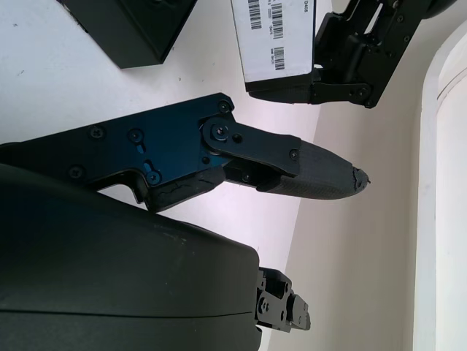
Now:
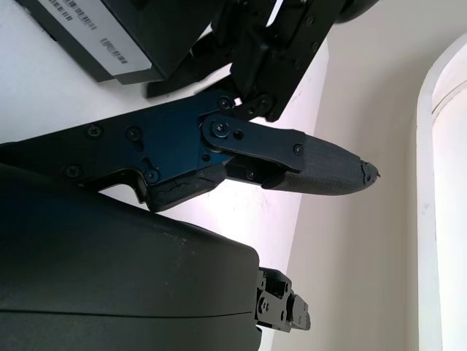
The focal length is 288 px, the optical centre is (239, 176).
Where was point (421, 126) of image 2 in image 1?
[425, 109]
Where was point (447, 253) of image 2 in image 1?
[447, 234]
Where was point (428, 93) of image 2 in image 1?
[434, 75]
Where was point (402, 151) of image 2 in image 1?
[407, 134]
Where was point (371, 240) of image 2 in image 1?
[373, 221]
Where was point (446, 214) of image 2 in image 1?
[448, 196]
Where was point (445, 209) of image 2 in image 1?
[447, 191]
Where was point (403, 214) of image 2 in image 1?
[406, 196]
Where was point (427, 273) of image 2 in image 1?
[425, 251]
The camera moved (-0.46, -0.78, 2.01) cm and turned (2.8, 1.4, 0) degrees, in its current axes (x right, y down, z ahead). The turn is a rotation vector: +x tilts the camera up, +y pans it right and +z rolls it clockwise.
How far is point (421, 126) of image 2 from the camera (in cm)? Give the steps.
In image 1: (425, 109)
Lens distortion: small
Without the rotation = (425, 109) rotated by (-2.8, -1.4, 0) degrees = (413, 125)
Disparity in x = 413 - 421 = -8 px, too small to triangulate
Estimated depth ≈ 66.2 cm
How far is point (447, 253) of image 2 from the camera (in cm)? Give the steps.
In image 1: (447, 234)
Lens distortion: small
Without the rotation = (447, 234) rotated by (-2.8, -1.4, 0) degrees = (439, 248)
Disparity in x = 439 - 447 = -8 px, too small to triangulate
Estimated depth ≈ 62.8 cm
